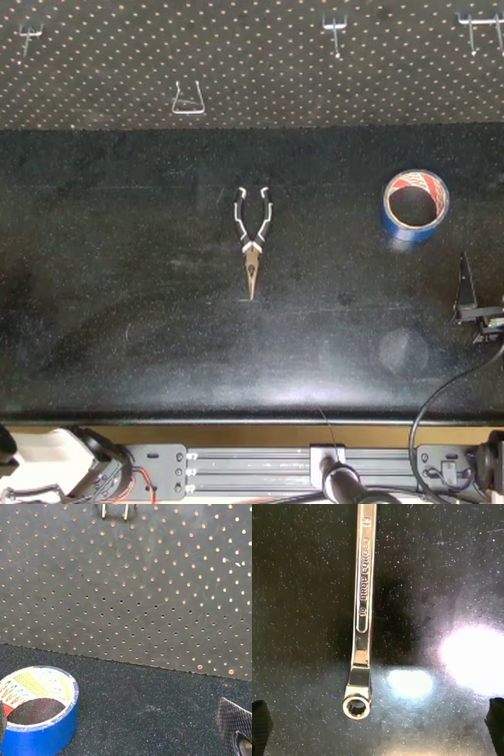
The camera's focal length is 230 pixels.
The tape roll located at (x=46, y=724) within 70 millimeters of the fingers' ends?
A. Yes B. No
Answer:
B
The pegboard located at (x=169, y=595) within 500 millimeters of the fingers' ends?
A. Yes B. No
Answer:
A
